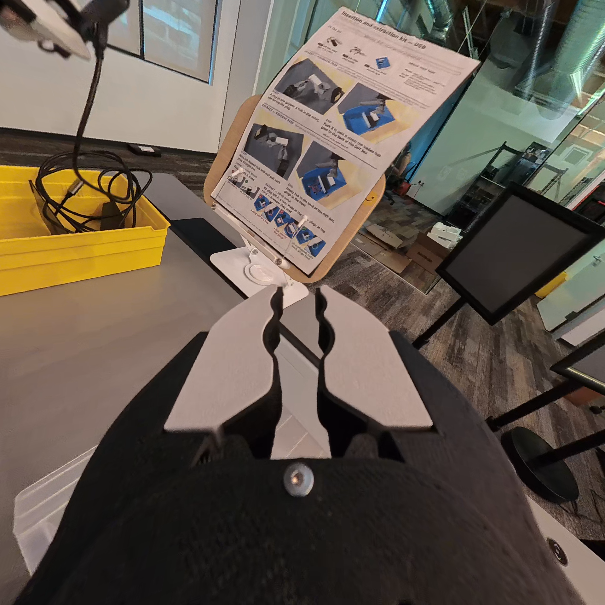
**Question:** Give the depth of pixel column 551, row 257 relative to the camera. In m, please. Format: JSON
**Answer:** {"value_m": 0.61}

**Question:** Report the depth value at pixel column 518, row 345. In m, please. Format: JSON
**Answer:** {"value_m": 2.64}

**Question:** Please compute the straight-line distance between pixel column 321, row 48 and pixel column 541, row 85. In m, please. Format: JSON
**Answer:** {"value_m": 6.72}

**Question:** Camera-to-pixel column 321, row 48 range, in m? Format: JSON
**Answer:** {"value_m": 0.46}

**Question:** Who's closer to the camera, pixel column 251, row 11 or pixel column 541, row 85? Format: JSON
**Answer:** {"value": "pixel column 251, row 11"}

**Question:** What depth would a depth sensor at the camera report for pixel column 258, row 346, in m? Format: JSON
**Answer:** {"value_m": 0.09}

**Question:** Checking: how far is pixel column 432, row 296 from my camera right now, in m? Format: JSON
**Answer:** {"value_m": 2.74}

